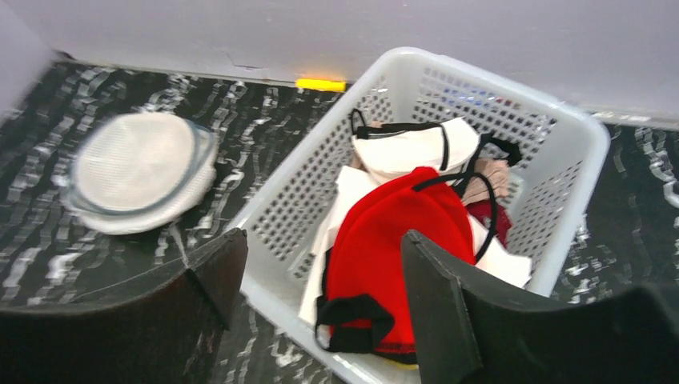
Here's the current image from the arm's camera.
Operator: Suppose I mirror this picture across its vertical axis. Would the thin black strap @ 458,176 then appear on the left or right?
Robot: left
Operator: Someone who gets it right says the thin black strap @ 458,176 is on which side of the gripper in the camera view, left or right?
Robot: right
